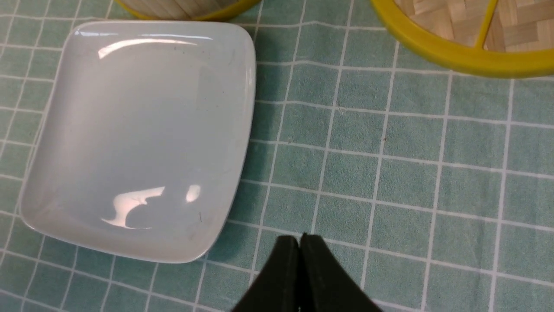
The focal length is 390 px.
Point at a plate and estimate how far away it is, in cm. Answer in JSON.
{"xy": [133, 177], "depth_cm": 39.9}
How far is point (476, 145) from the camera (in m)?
0.320
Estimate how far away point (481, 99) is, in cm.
32.6
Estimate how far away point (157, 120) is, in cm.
40.5
